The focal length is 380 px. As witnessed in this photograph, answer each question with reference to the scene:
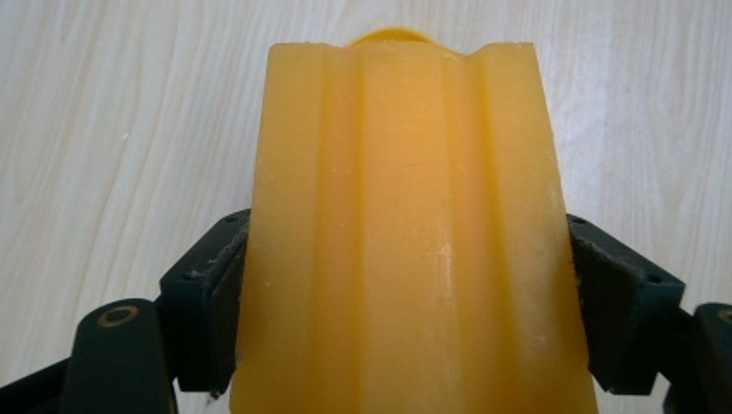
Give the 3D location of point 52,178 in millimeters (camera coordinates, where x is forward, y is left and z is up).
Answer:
(212, 178, 16)

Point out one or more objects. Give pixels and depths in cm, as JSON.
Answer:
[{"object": "orange block", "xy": [406, 233], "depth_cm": 7.7}]

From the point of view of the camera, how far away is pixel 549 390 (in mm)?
70

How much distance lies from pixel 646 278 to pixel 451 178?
3.9 cm

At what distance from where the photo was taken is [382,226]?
7.7cm

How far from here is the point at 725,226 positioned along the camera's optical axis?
188 millimetres

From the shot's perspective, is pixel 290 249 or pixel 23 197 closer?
pixel 290 249

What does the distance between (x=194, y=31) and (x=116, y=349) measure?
216 millimetres

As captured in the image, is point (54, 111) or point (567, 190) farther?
point (54, 111)

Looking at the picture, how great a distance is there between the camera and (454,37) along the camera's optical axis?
0.21 meters

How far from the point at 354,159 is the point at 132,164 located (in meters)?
0.18

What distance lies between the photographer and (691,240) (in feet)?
0.62

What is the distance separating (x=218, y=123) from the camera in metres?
0.21

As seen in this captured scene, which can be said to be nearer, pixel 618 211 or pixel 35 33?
pixel 618 211

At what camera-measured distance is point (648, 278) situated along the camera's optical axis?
0.213ft

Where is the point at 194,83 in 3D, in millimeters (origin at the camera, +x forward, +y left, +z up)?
(215, 98, 71)

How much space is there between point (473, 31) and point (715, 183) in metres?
0.15

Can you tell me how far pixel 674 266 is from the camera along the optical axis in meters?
0.19
